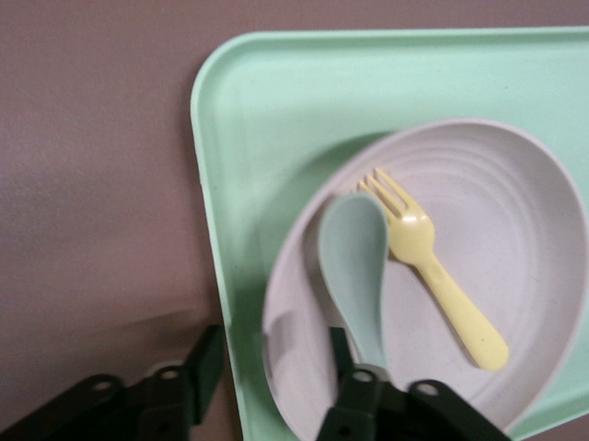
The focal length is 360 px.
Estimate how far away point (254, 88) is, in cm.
16.1
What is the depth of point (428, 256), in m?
0.188
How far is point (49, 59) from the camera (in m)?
0.143
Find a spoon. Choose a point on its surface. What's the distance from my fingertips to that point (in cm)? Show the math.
Where the fingertips would meet: pixel (275, 359), depth ≈ 16.4 cm
Spoon: pixel (354, 266), depth ≈ 15.9 cm
Ahead = object depth - fingertip depth = 15.9 - 16.4 = -0.5 cm
Right of the fingertips ≈ 3.6 cm
Down from the fingertips ≈ -4.3 cm
Total distance = √(ahead² + right² + down²) = √((-0.5)² + 3.6² + (-4.3)²) = 5.6 cm
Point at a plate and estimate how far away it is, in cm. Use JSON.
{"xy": [515, 231], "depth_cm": 21.1}
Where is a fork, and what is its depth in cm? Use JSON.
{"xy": [442, 277], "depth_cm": 19.5}
